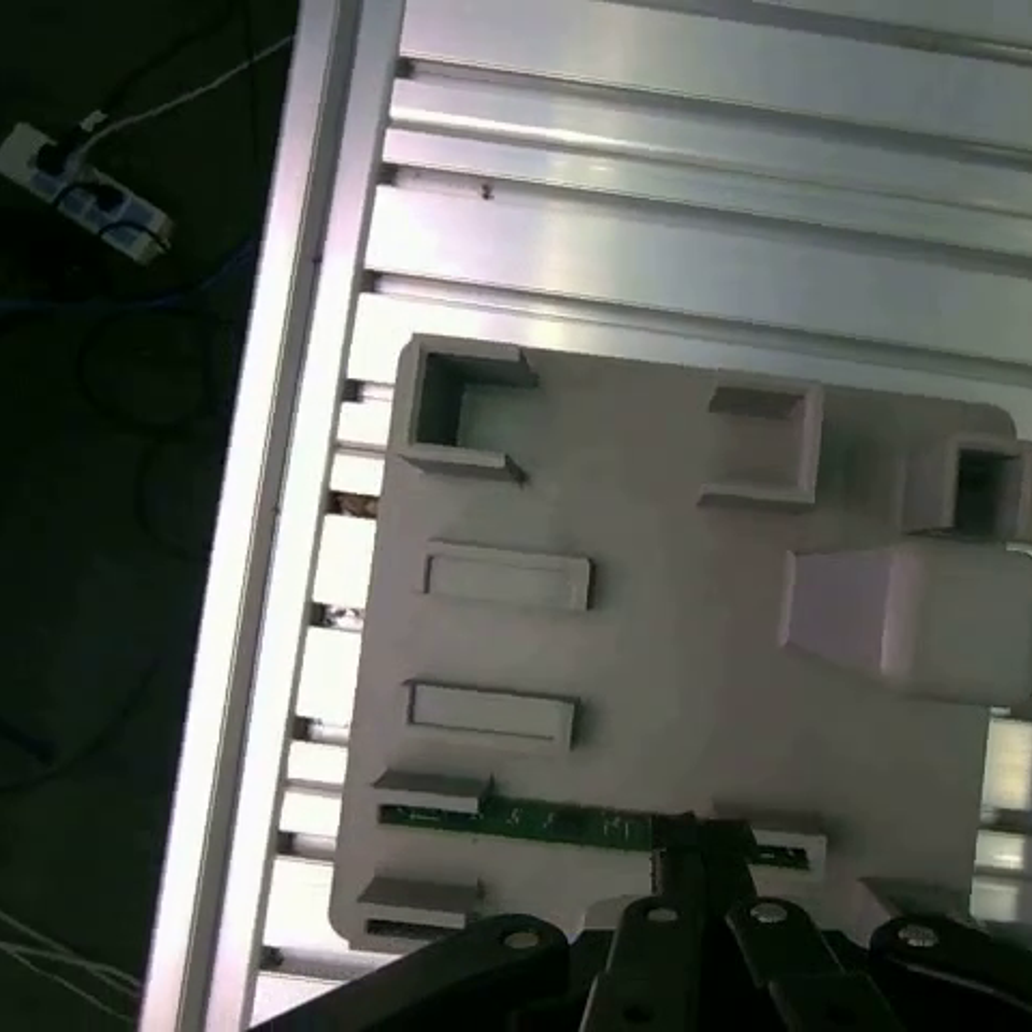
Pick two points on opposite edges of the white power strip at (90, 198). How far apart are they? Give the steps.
Real size ≈ 23.8 cm
Opposite edges: (6, 143), (163, 245)
Size in pixels = √((163 − 6)² + (245 − 143)²) = 187 px
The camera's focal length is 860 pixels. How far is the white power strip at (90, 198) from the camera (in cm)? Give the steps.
Distance = focal length × real size / size in pixels = 860 × 23.8 / 187 = 109.5 cm
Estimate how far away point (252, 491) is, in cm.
29.9
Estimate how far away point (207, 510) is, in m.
1.123
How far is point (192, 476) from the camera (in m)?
1.124
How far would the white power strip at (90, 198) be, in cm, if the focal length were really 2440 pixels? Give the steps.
Distance = focal length × real size / size in pixels = 2440 × 23.8 / 187 = 310.5 cm
